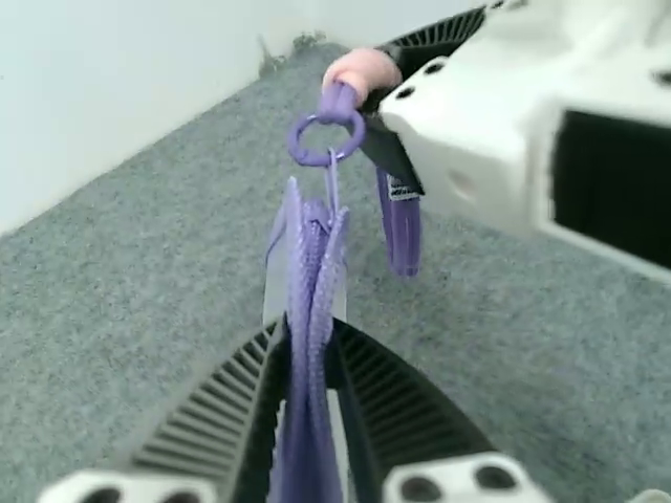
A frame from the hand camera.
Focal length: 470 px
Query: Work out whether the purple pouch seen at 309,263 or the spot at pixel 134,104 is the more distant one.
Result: The spot at pixel 134,104
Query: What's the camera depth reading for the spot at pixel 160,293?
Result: Roughly 39.8 cm
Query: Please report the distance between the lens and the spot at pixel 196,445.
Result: Roughly 8.3 cm
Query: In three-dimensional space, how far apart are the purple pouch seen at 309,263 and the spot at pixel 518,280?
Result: Roughly 32.2 cm
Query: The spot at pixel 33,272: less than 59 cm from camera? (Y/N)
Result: Y
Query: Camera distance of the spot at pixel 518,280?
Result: Roughly 40.0 cm
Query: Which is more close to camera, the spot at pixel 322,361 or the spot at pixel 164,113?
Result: The spot at pixel 322,361
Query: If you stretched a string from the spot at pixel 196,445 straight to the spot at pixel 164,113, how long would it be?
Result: Roughly 53.6 cm
